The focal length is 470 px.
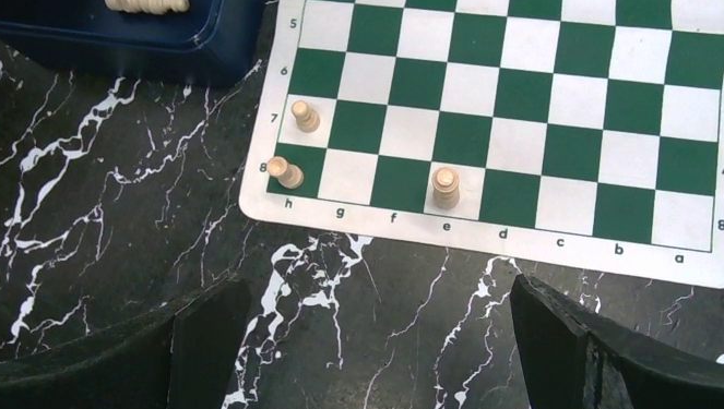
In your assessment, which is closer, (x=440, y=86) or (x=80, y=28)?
(x=440, y=86)

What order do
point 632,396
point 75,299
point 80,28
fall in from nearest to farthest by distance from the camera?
point 632,396
point 75,299
point 80,28

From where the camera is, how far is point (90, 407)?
7.6 centimetres

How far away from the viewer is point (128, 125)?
1.220ft

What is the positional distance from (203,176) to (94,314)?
12.4cm

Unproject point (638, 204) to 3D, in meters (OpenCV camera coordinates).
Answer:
(0.180, 0.000, 0.293)

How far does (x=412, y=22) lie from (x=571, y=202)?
0.561ft

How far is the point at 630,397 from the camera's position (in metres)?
0.069

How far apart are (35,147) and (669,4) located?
47.6 cm

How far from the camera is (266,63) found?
363mm

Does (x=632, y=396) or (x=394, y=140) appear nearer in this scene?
(x=632, y=396)

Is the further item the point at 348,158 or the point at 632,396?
the point at 348,158

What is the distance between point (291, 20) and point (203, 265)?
19.0 cm

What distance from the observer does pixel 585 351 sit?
0.283 feet

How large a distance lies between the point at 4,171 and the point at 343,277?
10.88 inches

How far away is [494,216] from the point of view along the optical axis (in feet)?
1.011

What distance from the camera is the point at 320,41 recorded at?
1.171ft

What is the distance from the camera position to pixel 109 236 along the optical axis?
0.356m

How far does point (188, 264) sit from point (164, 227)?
0.109 feet

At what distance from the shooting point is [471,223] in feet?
1.017

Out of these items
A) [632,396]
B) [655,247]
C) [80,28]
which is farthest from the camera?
[80,28]

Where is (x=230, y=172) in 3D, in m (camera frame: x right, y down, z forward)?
(-0.093, -0.022, 0.349)

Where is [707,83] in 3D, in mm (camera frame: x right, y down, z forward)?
(231, -82, 301)
